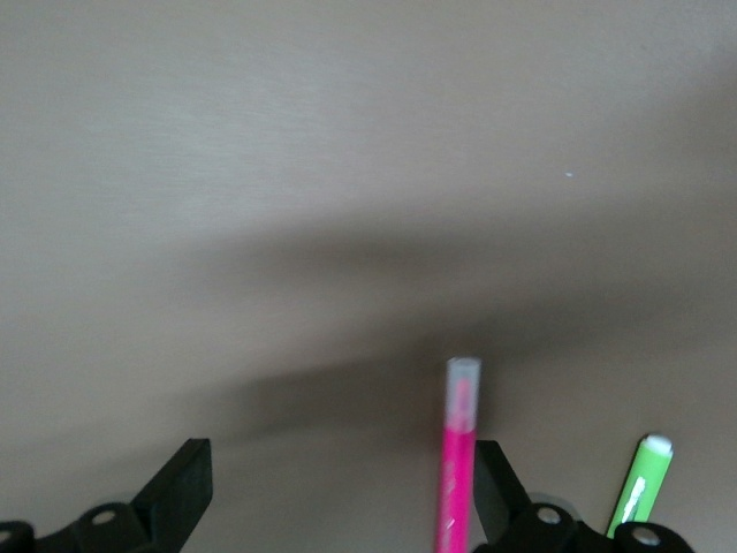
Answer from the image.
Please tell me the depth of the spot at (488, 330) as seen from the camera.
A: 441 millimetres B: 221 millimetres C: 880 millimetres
B
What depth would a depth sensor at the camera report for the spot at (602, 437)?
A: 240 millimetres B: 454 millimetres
A
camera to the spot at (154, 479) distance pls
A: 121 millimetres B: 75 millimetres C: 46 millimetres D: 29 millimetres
A
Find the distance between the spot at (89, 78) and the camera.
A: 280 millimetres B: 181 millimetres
B
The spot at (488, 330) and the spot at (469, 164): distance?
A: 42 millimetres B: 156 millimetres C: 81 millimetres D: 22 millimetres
C
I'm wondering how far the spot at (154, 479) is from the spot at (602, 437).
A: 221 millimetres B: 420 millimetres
A
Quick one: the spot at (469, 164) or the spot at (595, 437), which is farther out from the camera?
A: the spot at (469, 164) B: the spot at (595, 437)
B
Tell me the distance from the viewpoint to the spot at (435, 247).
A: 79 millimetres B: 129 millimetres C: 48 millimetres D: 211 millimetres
D
